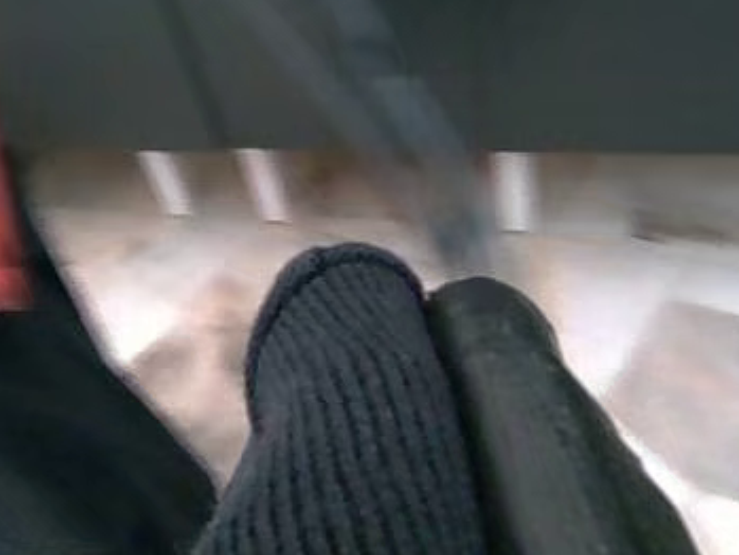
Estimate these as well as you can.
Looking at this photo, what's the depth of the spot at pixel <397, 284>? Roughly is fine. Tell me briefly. The camera sees the spot at pixel <397, 284> at a depth of 8 centimeters.
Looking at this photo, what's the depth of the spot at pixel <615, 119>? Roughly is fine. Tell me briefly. The camera sees the spot at pixel <615, 119> at a depth of 96 centimeters.
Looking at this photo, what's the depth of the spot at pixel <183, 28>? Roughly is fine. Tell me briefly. The camera sees the spot at pixel <183, 28> at a depth of 104 centimeters.
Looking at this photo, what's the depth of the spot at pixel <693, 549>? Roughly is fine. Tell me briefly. The camera sees the spot at pixel <693, 549> at a depth of 7 centimeters.
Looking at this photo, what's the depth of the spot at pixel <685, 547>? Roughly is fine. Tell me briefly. The camera sees the spot at pixel <685, 547> at a depth of 7 centimeters.
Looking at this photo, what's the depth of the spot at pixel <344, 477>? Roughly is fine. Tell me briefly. The camera sees the spot at pixel <344, 477> at a depth of 6 centimeters.
